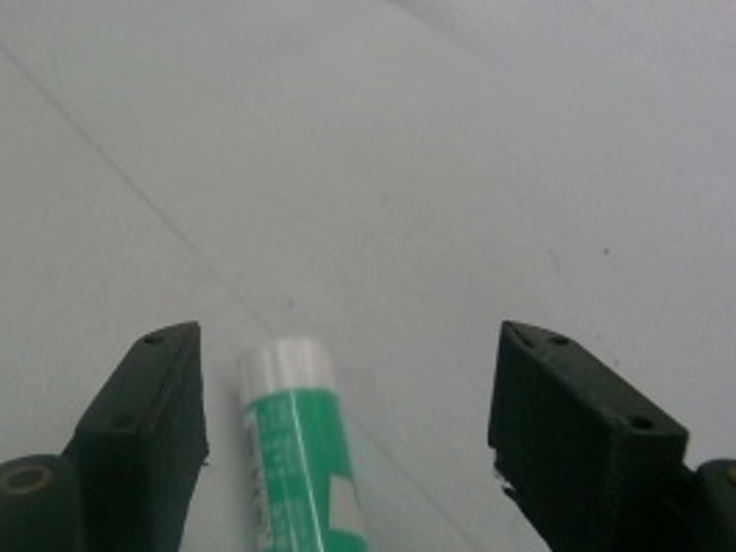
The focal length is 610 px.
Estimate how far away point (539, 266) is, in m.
0.193
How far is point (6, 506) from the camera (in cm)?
6.2
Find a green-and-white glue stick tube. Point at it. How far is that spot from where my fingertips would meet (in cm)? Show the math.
Where the fingertips would meet: at (342, 369), depth ≈ 11.2 cm
Green-and-white glue stick tube: at (308, 508), depth ≈ 13.5 cm
Ahead = object depth - fingertip depth = 13.5 - 11.2 = 2.3 cm
Right of the fingertips ≈ -0.6 cm
Down from the fingertips ≈ 3.2 cm
Straight-line distance = √(ahead² + right² + down²) = √(2.3² + (-0.6)² + 3.2²) = 4.0 cm
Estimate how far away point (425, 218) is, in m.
0.202
